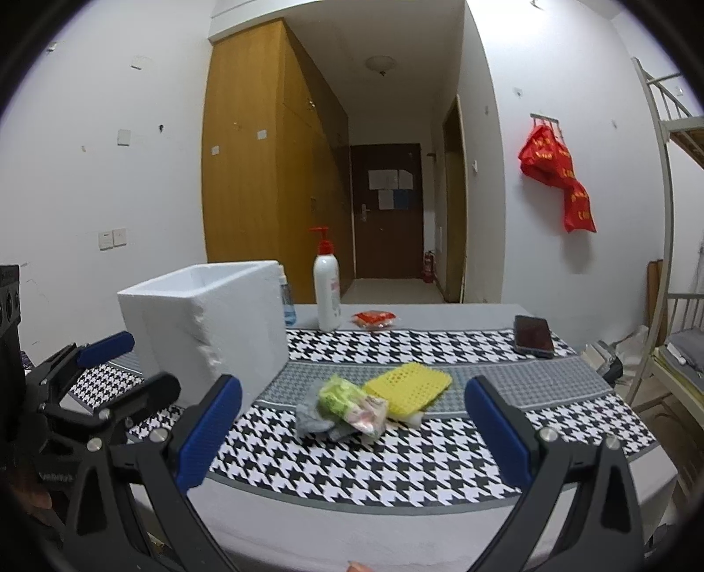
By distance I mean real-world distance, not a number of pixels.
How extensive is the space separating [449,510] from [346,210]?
3635mm

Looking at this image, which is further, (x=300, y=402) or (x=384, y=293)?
(x=384, y=293)

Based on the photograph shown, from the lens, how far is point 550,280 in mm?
1230

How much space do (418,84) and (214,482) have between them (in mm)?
3532

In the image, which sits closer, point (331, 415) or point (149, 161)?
point (331, 415)

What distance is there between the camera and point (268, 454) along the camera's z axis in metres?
0.233

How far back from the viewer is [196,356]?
0.790 ft

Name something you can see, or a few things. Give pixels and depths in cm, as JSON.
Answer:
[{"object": "counter", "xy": [396, 467], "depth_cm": 21.5}, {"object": "foam box", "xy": [207, 326], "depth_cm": 23.7}]

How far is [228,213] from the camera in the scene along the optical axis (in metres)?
1.552

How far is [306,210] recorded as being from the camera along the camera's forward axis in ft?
6.495

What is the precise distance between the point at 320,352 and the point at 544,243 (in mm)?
1385

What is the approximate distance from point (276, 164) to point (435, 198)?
269.3cm

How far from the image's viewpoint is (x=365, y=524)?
0.157m

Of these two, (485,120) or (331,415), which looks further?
(485,120)

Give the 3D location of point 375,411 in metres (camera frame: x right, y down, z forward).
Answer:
(0.022, 0.108, 0.245)

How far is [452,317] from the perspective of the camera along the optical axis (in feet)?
1.829

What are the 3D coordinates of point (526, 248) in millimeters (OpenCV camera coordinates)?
(934, -272, 1214)

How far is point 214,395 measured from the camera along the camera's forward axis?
0.089 metres
